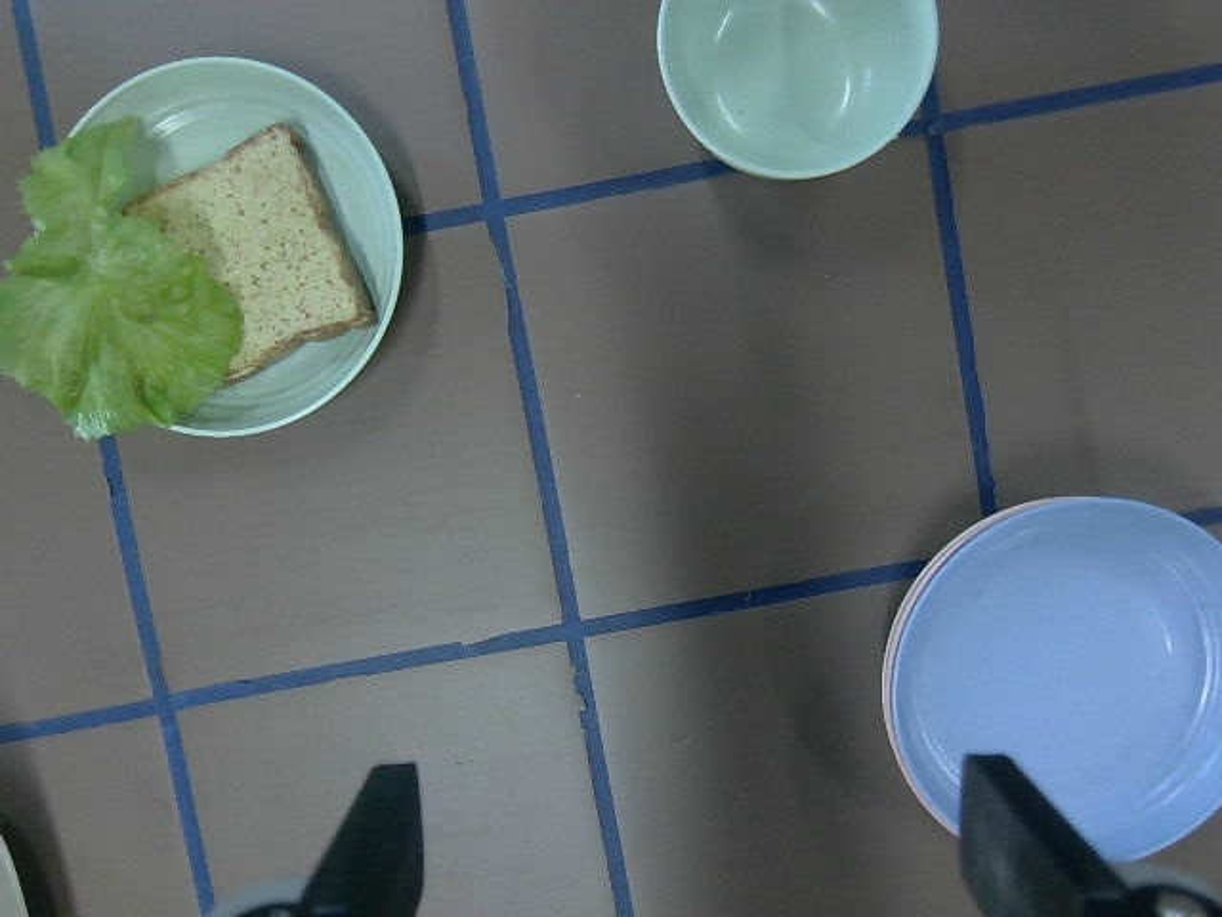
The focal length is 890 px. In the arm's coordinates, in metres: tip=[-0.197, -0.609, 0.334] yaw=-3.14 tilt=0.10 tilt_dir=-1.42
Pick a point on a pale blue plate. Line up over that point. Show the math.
Pale blue plate: at (1054, 644)
Spot straight below the gripper: (653, 553)
Offset right in the picture ~ 0.224 m
Offset up in the picture ~ -0.054 m
Picture right, in the arm's axes = (cos(yaw), sin(yaw)) = (cos(-3.14), sin(-3.14)) = (-1.000, -0.002)
Picture up, in the arm's axes = (-sin(yaw), cos(yaw)) = (0.002, -1.000)
Move = offset right * picture right + offset up * picture up = 0.224 * (-1.000, -0.002) + (-0.054) * (0.002, -1.000) = (-0.224, 0.054) m
Target = tip + move = (-0.197, -0.609) + (-0.224, 0.054) = (-0.421, -0.555) m
Length of the move = sqrt((-0.224)**2 + 0.054**2) = 0.230 m
Lined up before the move (within 0.02 m)? 0.230 >= 0.02, so no
